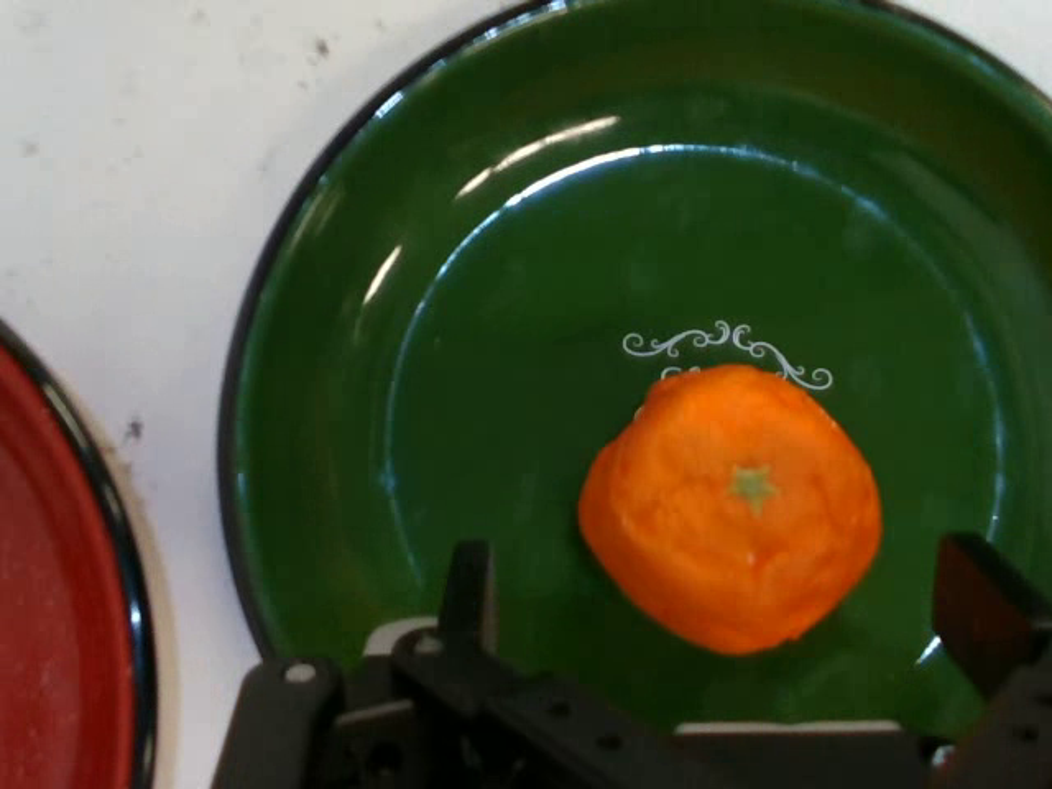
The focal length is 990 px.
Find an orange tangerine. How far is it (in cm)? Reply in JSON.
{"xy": [732, 500], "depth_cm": 20.5}
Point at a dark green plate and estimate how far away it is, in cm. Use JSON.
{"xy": [493, 245], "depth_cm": 26.4}
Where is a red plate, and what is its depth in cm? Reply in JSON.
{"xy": [58, 627], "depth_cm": 24.1}
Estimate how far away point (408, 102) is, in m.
0.249
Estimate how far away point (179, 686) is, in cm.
24.8
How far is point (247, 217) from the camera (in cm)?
26.9
